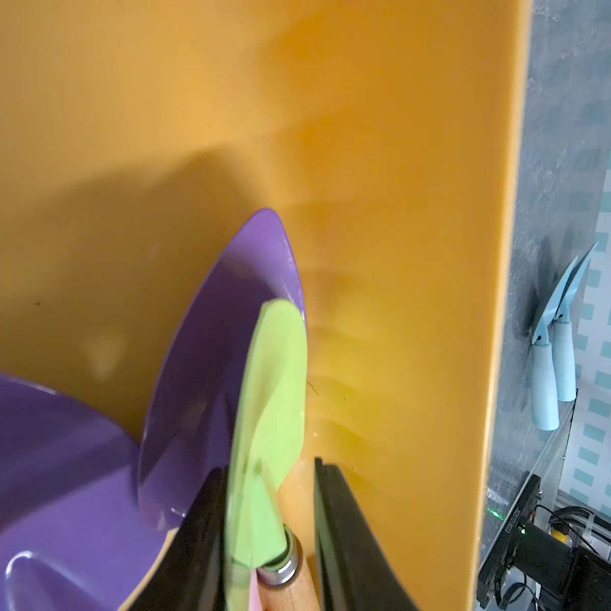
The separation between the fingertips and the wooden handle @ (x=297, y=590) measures 7 cm.
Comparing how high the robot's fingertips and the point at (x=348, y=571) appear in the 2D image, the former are higher.
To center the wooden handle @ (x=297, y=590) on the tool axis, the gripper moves 1 cm right and 7 cm down.
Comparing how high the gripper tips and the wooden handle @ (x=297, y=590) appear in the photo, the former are higher.
